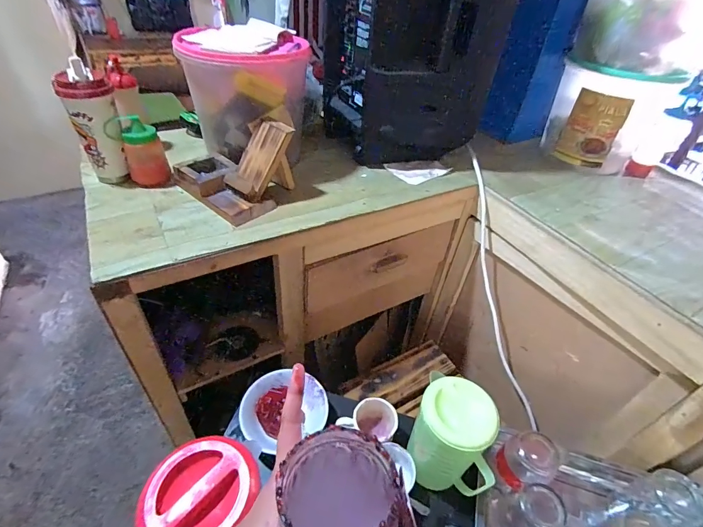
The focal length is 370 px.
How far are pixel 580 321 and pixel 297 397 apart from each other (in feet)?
2.26

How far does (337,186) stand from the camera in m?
0.80

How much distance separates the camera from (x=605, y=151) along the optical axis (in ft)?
2.92

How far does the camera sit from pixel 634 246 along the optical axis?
0.71m

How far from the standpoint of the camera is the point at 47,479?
4.056 feet

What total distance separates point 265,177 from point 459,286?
60.4 centimetres

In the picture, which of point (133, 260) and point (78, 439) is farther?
point (78, 439)

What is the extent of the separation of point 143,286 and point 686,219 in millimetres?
1095

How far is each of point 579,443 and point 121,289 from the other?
0.96 metres

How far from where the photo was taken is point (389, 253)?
819 millimetres

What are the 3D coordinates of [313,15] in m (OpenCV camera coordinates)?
(-0.115, -0.750, 1.108)

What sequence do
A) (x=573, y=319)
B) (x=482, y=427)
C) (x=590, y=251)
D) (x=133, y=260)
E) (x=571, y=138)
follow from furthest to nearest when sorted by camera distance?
(x=571, y=138) → (x=573, y=319) → (x=590, y=251) → (x=133, y=260) → (x=482, y=427)

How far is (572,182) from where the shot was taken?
892 mm

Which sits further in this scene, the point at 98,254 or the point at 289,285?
the point at 289,285

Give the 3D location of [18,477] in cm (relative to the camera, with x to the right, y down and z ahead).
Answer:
(-112.8, 72.4, 124.0)

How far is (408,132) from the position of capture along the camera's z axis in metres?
0.84

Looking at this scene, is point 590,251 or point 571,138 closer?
point 590,251

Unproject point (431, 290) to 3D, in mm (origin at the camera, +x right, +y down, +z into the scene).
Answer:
(235, 81, 1079)

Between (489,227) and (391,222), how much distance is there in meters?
0.25

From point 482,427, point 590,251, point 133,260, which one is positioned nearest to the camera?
point 482,427

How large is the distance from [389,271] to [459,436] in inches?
16.40

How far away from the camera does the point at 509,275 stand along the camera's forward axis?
863mm

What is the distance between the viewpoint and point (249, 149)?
2.324 feet
